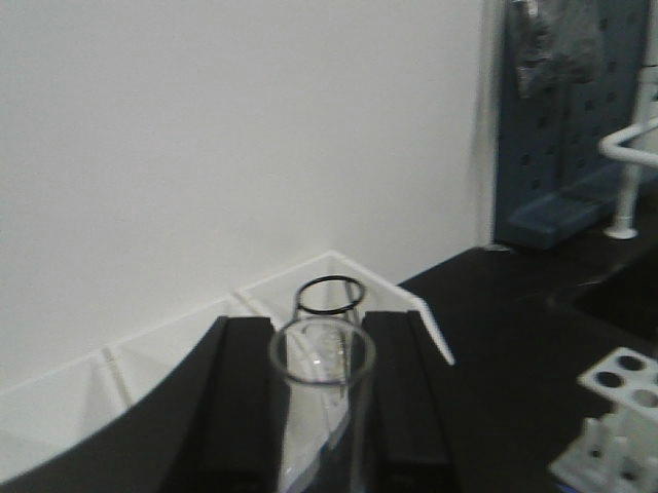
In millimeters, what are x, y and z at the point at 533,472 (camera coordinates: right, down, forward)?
(30, 34, 71)

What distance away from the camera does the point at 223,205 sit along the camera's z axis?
0.61m

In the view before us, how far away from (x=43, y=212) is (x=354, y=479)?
19.79 inches

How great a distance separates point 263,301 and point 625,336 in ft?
1.54

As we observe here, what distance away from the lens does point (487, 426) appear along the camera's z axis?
83 millimetres

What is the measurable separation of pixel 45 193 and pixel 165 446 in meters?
0.50

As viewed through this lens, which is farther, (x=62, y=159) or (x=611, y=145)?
(x=611, y=145)

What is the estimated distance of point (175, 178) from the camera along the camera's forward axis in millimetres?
570

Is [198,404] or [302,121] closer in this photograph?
[198,404]

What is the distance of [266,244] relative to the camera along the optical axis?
0.67 meters

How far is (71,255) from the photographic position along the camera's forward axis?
1.744 ft

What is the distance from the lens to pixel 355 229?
2.458 ft

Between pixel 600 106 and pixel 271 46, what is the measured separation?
69.5 cm

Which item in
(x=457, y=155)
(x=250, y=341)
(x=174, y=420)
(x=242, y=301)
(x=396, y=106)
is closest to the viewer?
(x=174, y=420)

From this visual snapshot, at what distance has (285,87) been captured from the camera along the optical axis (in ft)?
2.02

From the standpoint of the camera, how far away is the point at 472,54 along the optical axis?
30.52 inches

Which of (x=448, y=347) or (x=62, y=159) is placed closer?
(x=62, y=159)

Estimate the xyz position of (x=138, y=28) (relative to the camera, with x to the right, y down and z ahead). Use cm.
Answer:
(-17.8, -19.7, 50.4)

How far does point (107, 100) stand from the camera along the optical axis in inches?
19.96

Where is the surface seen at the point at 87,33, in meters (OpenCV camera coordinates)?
(-0.217, -0.183, 0.480)

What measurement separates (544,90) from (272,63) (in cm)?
50.1

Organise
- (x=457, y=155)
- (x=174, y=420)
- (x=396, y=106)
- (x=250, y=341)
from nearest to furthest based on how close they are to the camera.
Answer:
(x=174, y=420), (x=250, y=341), (x=396, y=106), (x=457, y=155)

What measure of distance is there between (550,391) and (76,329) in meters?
0.54
